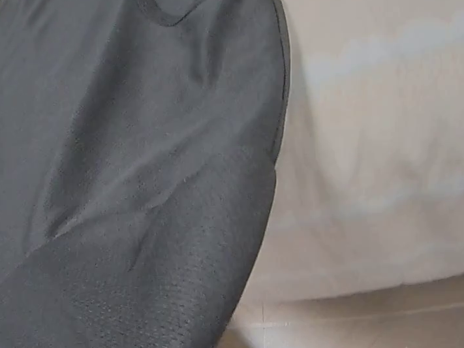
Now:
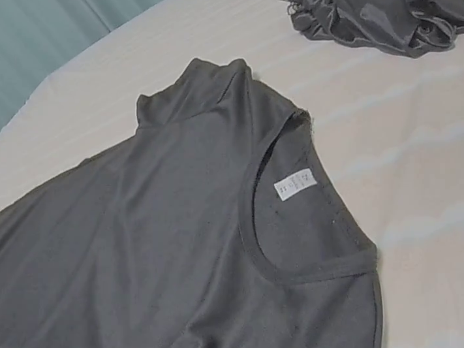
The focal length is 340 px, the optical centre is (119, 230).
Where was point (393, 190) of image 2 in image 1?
out of view
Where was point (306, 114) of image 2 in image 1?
out of view
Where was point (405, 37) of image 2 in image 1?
out of view
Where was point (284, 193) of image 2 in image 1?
out of view
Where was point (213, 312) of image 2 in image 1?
[115, 67]
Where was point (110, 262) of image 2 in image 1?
[16, 74]
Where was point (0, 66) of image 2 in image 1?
out of view
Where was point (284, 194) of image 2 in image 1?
out of view
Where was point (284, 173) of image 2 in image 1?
out of view
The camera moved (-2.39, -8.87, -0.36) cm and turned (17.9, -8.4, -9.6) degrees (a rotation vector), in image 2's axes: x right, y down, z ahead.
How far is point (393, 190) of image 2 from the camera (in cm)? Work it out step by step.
Match in image 1: out of view, so can't triangulate
Depth: about 19.8 cm
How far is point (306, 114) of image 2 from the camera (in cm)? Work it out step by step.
Match in image 1: out of view, so can't triangulate
Depth: about 29.2 cm
